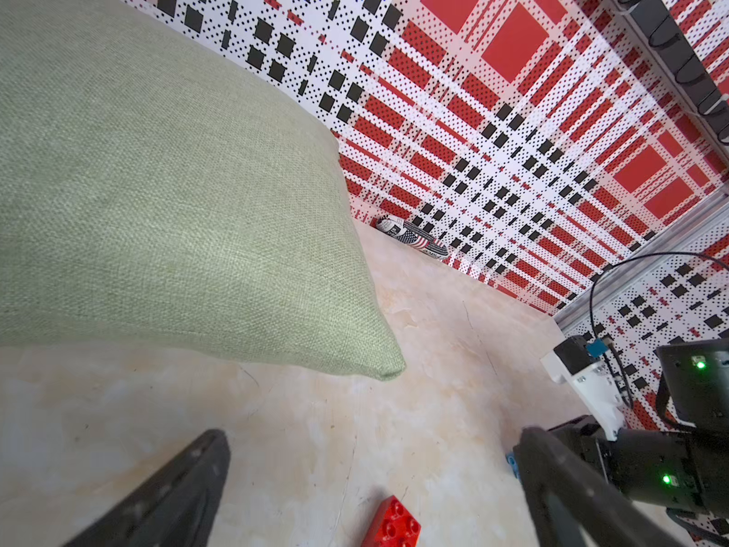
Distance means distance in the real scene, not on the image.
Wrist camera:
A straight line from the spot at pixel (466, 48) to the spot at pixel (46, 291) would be 52.4 cm long.
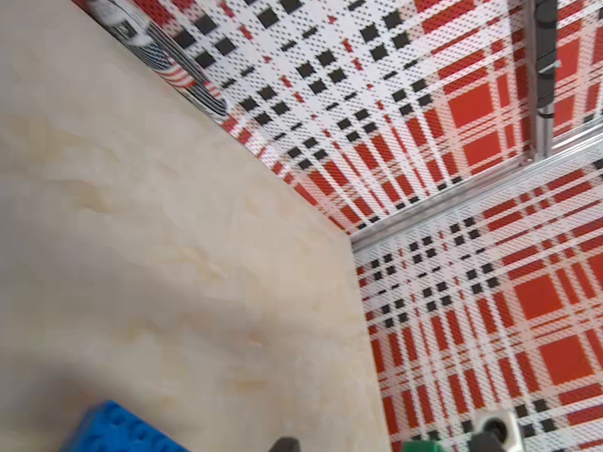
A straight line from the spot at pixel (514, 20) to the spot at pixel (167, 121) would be 46.6 cm long.
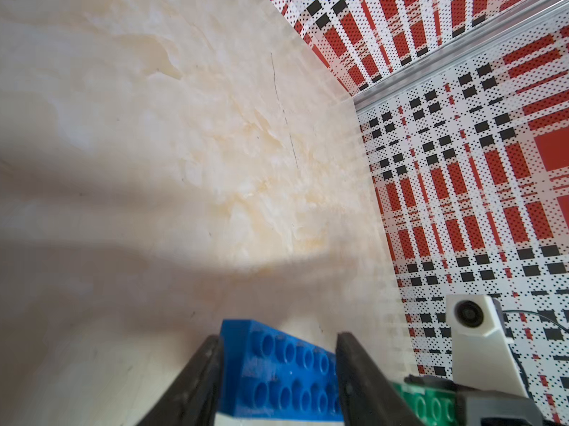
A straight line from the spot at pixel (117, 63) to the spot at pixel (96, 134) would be 4.8 cm long.
